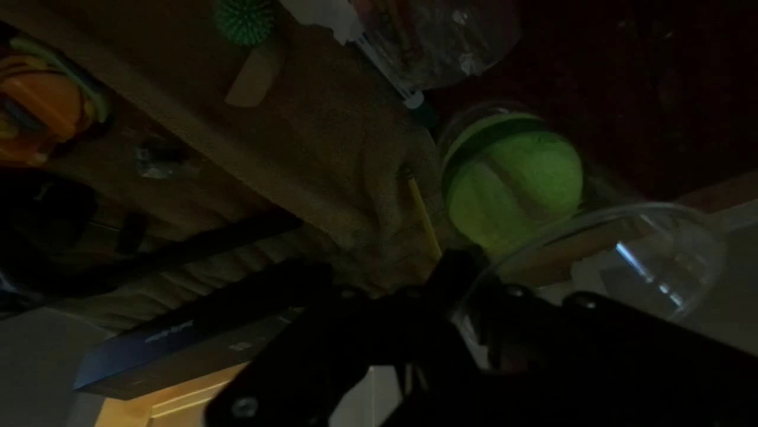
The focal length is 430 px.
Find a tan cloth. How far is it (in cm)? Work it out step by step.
Position in the image: (314, 149)
Edges: (49, 166), (407, 112)
Apparent size = √((407 - 49)² + (166 - 112)²) = 362 px
Physical size ≈ 33.6 cm
Depth = focal length · physical size / apparent size = 430 · 33.6 / 362 = 39.9 cm
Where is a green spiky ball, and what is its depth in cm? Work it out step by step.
Position in the image: (246, 27)
Edges: (215, 23), (273, 23)
Apparent size = 273 - 215 = 58 px
Physical size ≈ 3.7 cm
Depth = focal length · physical size / apparent size = 430 · 3.7 / 58 = 27.4 cm
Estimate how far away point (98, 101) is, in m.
0.331
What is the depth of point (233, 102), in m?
0.339
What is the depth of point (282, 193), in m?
0.419
